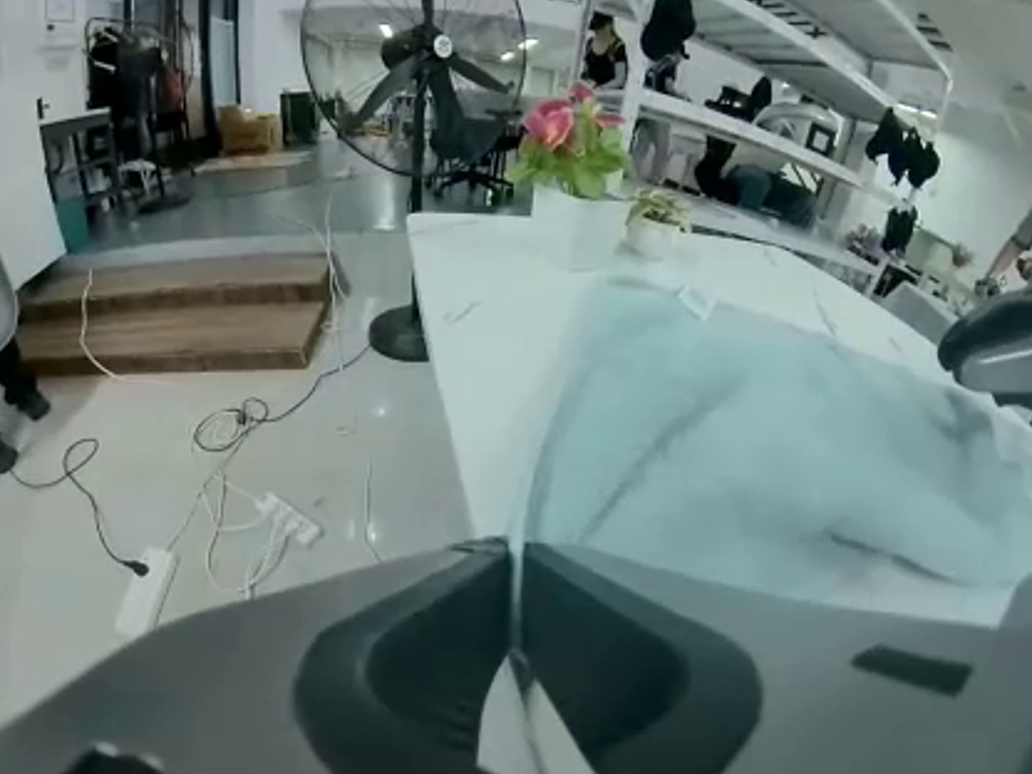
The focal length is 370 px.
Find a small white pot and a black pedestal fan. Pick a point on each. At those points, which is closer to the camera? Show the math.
Small white pot: at (581, 231), depth ≈ 30.5 cm
Black pedestal fan: at (418, 73), depth ≈ 92.2 cm
Depths: 30.5 < 92.2
Closer: small white pot
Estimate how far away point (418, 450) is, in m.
1.082
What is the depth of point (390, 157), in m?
1.024
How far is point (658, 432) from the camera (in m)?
0.164
